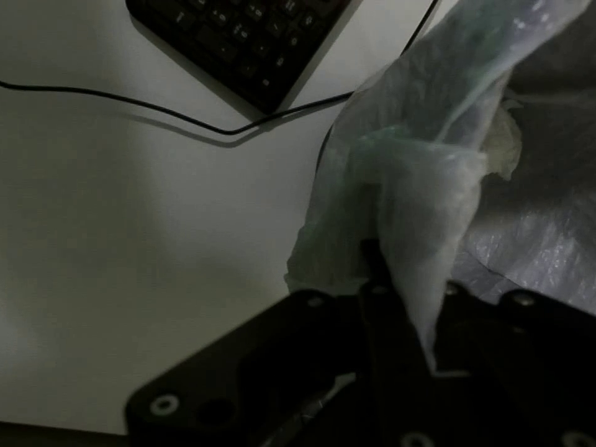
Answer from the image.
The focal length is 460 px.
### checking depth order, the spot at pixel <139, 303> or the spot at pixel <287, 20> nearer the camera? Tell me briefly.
The spot at pixel <287, 20> is closer to the camera.

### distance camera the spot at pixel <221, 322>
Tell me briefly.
I'd say 46.3 centimetres.

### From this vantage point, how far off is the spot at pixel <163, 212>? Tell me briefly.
Depth: 41.1 centimetres.

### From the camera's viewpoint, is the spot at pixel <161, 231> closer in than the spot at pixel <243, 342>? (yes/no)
No.

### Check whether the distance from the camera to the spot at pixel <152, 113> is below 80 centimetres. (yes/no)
Yes.

